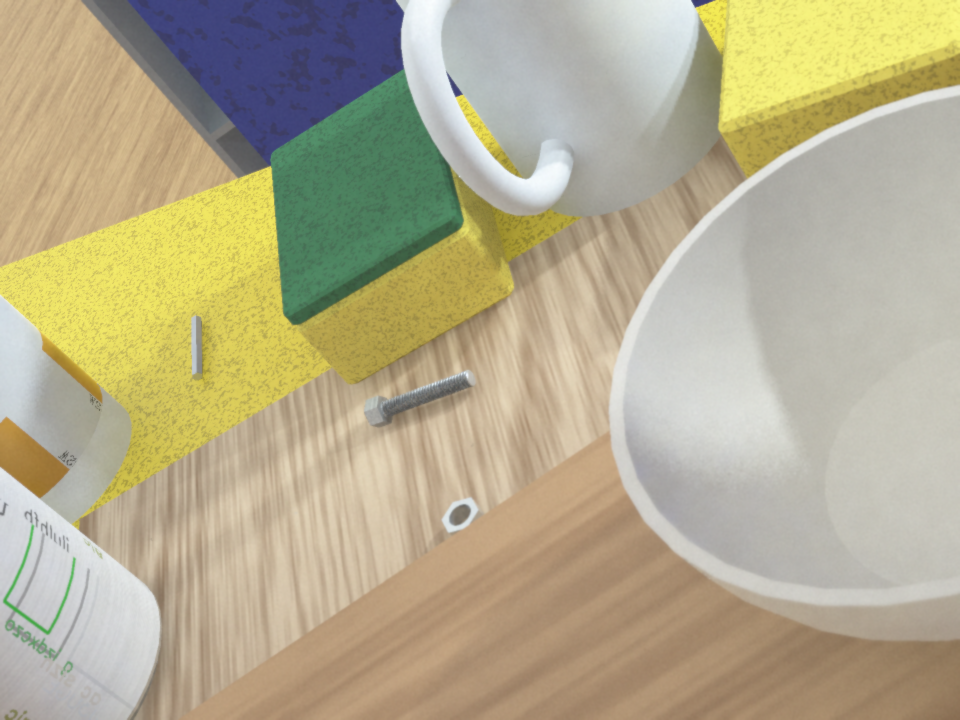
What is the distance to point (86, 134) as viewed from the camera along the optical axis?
2.971 meters

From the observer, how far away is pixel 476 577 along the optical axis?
1.148 feet

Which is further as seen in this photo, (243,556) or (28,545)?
(243,556)

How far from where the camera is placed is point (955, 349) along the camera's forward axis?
31.1cm

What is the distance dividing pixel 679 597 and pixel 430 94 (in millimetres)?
141

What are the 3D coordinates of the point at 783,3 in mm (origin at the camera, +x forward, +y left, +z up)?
(391, -80, 94)

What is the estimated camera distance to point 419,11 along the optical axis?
14.57 inches

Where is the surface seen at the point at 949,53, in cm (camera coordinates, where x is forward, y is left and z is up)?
(34.5, -11.0, 7.2)

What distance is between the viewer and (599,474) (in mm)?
350

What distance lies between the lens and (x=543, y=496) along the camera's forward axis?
13.98 inches

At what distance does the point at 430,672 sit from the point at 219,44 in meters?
0.698

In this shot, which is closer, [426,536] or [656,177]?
[426,536]

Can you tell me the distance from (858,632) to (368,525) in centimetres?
18.4

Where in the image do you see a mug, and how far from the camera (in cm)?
(566, 96), 40.4 cm

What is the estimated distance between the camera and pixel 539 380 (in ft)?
1.323

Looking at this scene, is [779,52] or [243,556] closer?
[779,52]

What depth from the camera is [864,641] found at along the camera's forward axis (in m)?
0.284

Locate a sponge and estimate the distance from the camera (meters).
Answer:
[380, 235], 0.425 meters

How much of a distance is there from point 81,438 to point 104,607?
3.75 inches
